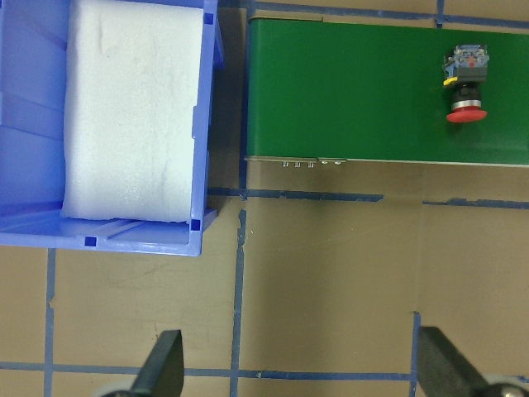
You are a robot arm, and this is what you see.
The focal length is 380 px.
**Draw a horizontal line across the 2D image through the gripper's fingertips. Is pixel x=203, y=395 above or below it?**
below

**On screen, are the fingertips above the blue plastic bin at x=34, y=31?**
no

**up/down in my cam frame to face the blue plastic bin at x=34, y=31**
up

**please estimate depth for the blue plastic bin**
388 millimeters

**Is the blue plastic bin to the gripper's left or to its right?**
left

